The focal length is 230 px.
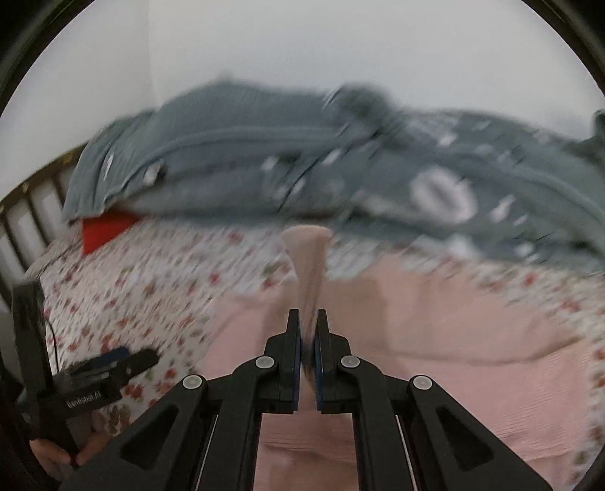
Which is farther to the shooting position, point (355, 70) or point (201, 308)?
point (355, 70)

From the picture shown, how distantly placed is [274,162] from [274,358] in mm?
315

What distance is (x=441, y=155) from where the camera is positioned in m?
0.260

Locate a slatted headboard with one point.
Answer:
[30,212]

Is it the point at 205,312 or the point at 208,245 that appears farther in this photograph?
the point at 208,245

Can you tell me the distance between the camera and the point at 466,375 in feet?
0.477

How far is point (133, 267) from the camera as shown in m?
0.348

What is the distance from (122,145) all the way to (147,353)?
0.543 metres

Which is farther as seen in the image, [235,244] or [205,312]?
[235,244]

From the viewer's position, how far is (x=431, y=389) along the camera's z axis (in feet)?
0.196

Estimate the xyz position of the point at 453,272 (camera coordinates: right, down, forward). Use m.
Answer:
(0.185, 0.019, 0.253)

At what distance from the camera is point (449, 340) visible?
0.595ft

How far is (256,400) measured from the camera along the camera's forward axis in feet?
0.202

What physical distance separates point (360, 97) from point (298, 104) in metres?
0.112

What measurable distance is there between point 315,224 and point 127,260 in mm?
386

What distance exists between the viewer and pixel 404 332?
200 millimetres

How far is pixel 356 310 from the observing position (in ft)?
0.760

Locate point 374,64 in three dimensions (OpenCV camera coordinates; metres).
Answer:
(0.173, -0.491, 0.425)
